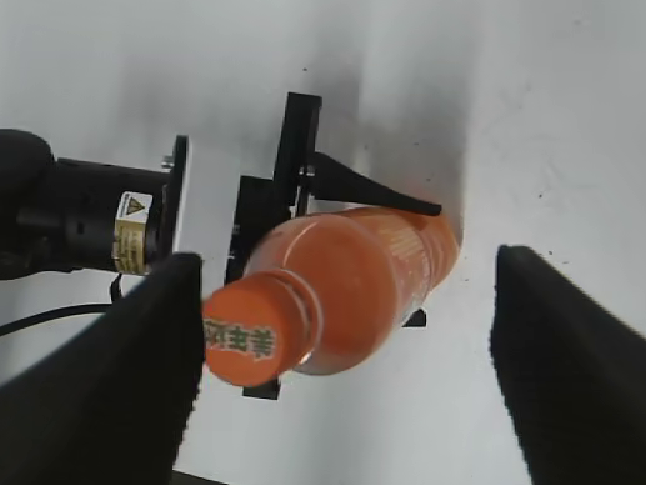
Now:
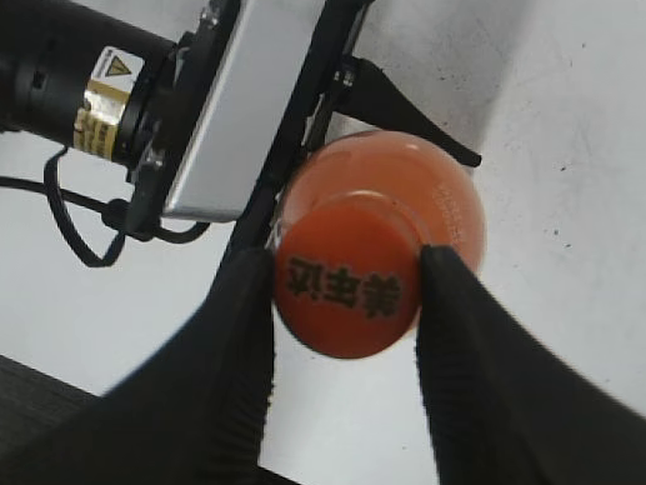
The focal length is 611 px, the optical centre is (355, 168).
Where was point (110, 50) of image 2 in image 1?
[127, 194]
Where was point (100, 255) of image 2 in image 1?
hidden
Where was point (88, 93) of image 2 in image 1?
[116, 230]
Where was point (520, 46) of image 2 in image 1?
[474, 102]
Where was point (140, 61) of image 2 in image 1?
[149, 197]
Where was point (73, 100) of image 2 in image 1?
[107, 237]
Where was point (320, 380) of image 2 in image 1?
[377, 431]
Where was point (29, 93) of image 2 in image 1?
[76, 239]
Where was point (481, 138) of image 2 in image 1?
[462, 186]
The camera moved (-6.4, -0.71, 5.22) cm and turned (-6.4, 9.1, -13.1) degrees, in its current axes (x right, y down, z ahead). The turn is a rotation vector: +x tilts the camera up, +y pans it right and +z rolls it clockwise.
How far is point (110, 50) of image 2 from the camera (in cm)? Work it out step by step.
Match in image 1: (127, 194)
Lens distortion: small
With the camera's turn undone = (127, 194) rotated by (6.4, -9.1, 13.1) degrees = (15, 57)
Parallax in x = 15 - 110 = -95 px
Pixels from centre = 15 - 355 = -340 px
Depth = (focal length * move right - pixels from centre * move ahead) / parallax = (611 * (-6.4) - (-340) * 5.22) / (-95) = (-3910.4 - (-1774.8)) / (-95) = -2135.6 / (-95) = 22.5 cm
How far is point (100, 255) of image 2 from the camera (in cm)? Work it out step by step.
Match in image 1: hidden, so can't triangulate
Estimated depth: about 37.5 cm
